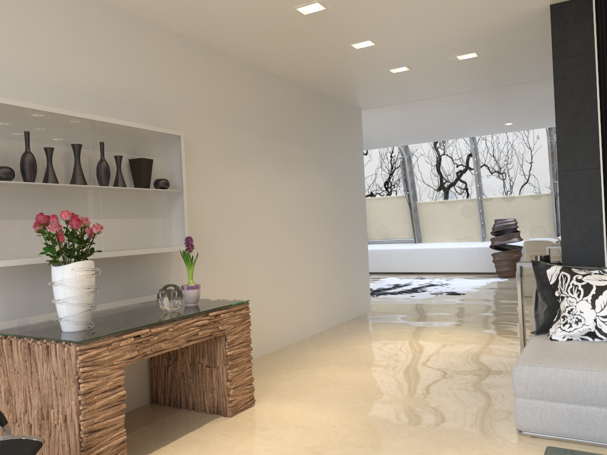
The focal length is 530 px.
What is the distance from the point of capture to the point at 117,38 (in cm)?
378

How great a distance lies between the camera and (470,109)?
25.8 ft

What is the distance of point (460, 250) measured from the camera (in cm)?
1199

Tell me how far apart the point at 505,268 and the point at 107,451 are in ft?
31.9

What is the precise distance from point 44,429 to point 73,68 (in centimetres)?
223

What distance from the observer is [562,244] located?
13.5 ft

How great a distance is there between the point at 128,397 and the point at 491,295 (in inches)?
252

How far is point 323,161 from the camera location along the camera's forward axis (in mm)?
6475

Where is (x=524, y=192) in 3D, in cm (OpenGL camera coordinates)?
(485, 77, -1153)

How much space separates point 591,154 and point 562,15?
110cm

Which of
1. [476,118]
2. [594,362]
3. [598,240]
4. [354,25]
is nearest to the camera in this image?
[594,362]

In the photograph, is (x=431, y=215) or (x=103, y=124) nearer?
(x=103, y=124)

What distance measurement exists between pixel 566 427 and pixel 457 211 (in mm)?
9784

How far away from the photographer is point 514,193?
1164 cm

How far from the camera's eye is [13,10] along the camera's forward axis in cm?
312

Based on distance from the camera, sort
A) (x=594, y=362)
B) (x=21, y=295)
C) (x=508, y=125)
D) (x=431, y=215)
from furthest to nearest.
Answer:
(x=431, y=215) > (x=508, y=125) > (x=21, y=295) > (x=594, y=362)

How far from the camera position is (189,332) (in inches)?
125

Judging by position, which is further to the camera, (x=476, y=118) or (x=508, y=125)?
(x=508, y=125)

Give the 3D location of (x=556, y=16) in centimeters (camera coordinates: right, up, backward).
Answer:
(197, 164, -409)

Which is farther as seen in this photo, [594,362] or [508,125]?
[508,125]

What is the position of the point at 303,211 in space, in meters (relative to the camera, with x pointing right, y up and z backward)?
(0.00, 0.19, -6.01)

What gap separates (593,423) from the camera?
9.18 ft

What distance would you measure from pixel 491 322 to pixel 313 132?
3124 millimetres
